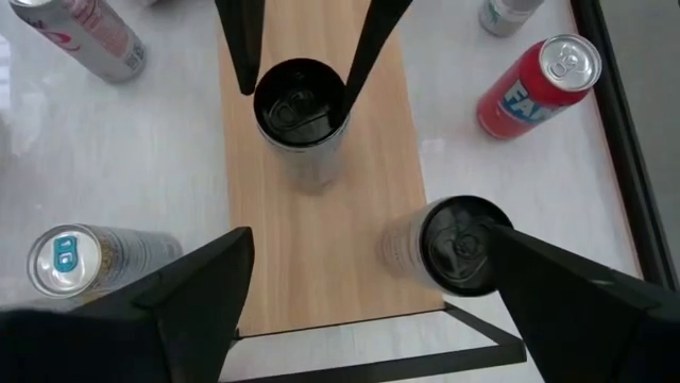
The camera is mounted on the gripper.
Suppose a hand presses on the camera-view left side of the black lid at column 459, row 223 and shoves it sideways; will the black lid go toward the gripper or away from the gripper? away from the gripper
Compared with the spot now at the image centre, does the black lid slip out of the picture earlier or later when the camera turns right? later
